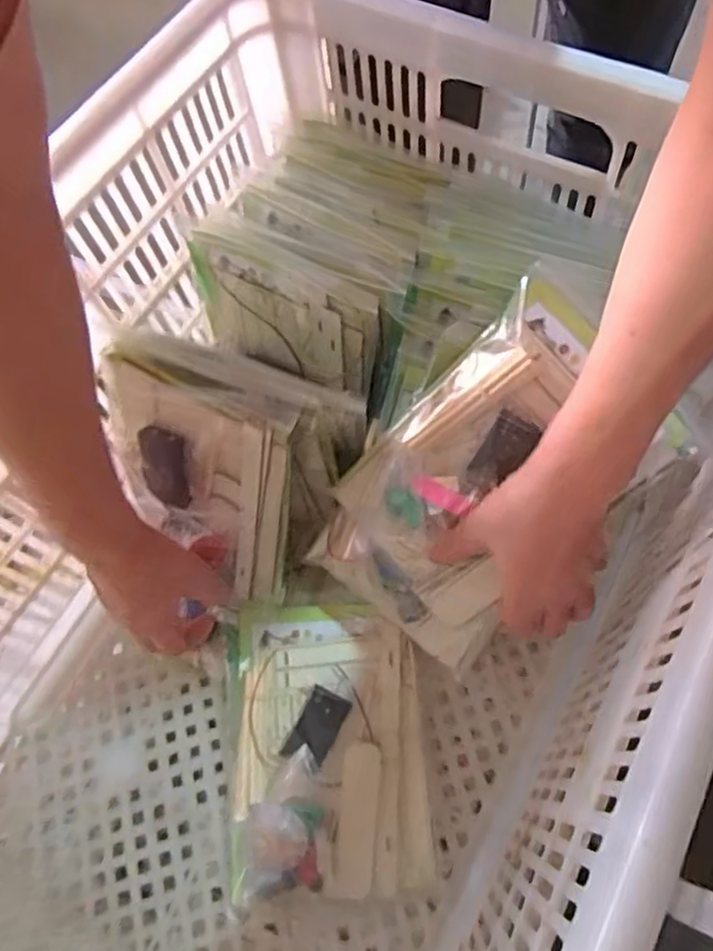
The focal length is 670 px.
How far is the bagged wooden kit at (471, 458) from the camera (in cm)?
46.3
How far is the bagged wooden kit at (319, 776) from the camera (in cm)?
50.6
